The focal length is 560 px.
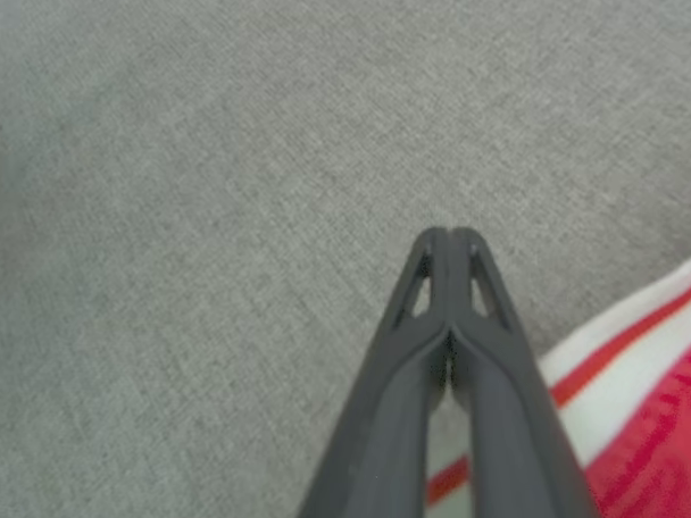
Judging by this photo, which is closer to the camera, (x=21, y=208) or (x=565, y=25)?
(x=565, y=25)

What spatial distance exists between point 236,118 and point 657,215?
0.13 metres

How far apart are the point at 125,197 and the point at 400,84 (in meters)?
0.09

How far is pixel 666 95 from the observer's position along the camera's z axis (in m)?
0.13

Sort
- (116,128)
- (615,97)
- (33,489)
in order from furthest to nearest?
(116,128) → (33,489) → (615,97)

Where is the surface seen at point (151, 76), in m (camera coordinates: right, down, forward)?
(-0.068, -0.066, 0.210)

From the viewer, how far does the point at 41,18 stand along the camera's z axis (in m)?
0.26

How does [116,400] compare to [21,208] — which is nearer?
[116,400]

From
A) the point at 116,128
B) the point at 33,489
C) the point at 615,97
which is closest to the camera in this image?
the point at 615,97

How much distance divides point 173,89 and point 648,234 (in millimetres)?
163

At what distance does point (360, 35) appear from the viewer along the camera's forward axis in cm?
18.1

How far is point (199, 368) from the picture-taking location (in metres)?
0.15

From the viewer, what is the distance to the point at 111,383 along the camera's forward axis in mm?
161

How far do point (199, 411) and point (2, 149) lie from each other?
5.67 inches

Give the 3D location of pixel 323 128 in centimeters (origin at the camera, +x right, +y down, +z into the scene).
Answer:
(-0.6, -3.9, 16.8)

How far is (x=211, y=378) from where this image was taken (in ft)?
0.48

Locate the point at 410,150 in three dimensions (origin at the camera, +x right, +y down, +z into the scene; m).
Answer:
(0.018, -0.030, 0.153)

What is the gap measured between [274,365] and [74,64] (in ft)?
0.53

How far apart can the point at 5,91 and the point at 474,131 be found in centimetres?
19.8

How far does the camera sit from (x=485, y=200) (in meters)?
0.14

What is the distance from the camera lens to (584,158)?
13.3 cm

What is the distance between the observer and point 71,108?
220mm
